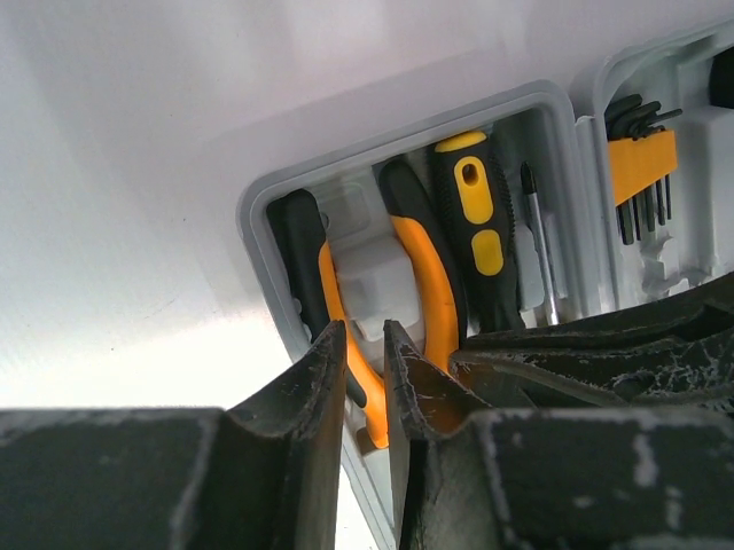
[request] As seen in the photo, which lies farther from the camera: point <208, 104> or point <656, 109>? Tell me briefly.
[reply] Point <656, 109> lies farther out.
[request] I want to know how far point <166, 70> is from the camera. Tell me briefly.
[reply] 14.0 cm, roughly.
[request] What is the distance between the camera and point <393, 258>? Tell me briefly.
[reply] It's roughly 16.0 cm from the lens.
[request] how far away is point <189, 222> from the camera in this shot
Tell me briefly.
[reply] That's 15.5 cm.
[request] please estimate depth for point <513, 456>
Tell me briefly.
[reply] About 3.2 cm from the camera.
[request] Say the depth of point <685, 353>. Tell me briefly.
[reply] Somewhere near 9.0 cm.
[request] How long would a straight line from point <208, 104> to point <393, 258> be? Tell me briefly.
[reply] I'd say 8.1 cm.
[request] Please estimate how far point <513, 456> lies from point <656, 109>. Tell me briefly.
[reply] Roughly 19.4 cm in a straight line.
